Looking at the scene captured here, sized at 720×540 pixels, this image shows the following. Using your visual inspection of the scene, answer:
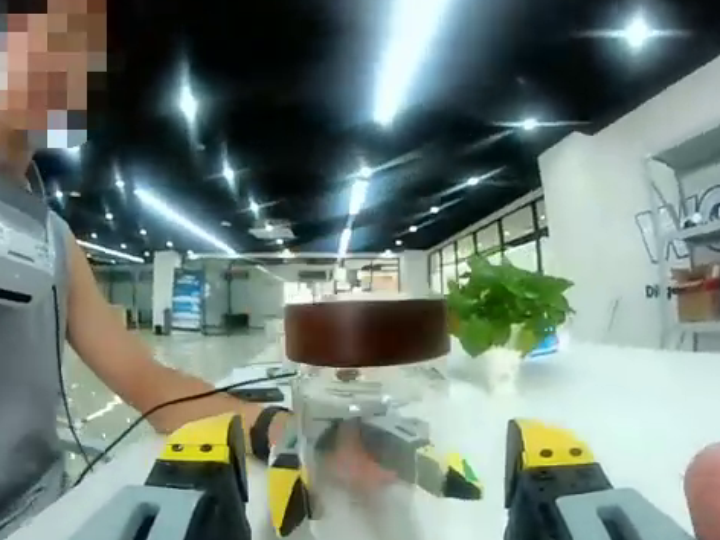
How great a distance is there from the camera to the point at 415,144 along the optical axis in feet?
11.061

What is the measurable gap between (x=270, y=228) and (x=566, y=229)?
4.458 meters

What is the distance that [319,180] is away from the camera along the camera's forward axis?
410.8cm

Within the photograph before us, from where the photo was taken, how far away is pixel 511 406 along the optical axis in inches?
18.27

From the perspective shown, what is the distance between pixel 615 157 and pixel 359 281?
4.460 metres

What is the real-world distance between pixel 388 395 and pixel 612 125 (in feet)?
11.113

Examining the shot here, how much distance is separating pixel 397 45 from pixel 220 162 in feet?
8.347

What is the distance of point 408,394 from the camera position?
0.118 meters

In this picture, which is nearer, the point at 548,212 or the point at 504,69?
the point at 504,69

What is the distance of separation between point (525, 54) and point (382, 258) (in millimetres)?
4362

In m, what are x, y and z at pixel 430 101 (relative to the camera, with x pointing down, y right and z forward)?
(-1.584, 0.640, 2.693)

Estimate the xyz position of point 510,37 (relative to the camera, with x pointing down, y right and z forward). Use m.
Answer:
(-1.816, 1.120, 1.828)

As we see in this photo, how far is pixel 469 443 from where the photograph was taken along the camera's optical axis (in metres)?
0.351

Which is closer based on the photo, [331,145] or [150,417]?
[150,417]

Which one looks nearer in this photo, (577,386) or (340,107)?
(577,386)

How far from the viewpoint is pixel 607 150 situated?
2.236 metres

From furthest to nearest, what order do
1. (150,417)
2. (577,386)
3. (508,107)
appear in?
(508,107) > (577,386) > (150,417)

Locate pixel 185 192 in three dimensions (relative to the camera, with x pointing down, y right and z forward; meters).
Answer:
(-1.103, -2.555, 4.131)

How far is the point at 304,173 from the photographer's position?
3.927 meters

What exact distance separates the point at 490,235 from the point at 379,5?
4284 mm

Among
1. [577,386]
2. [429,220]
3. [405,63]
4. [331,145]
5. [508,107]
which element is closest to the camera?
[577,386]

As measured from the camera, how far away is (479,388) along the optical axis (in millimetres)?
596

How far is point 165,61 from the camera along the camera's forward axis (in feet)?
6.192
